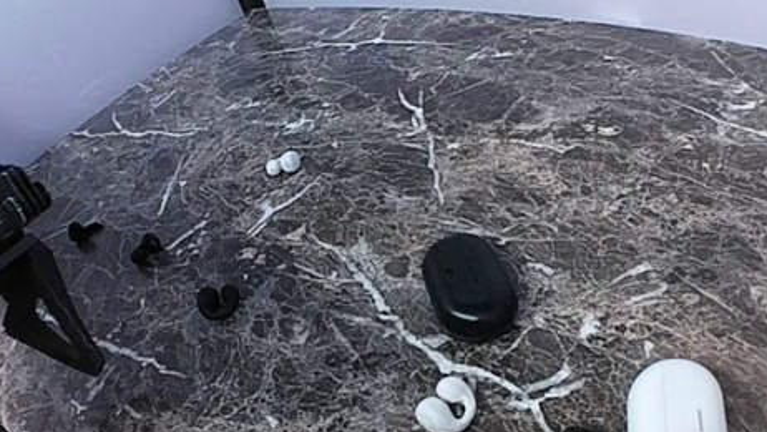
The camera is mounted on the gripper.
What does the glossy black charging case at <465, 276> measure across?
3.9 cm.
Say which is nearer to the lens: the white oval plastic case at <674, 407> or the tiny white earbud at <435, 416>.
The white oval plastic case.
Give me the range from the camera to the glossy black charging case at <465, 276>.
27.1 cm.
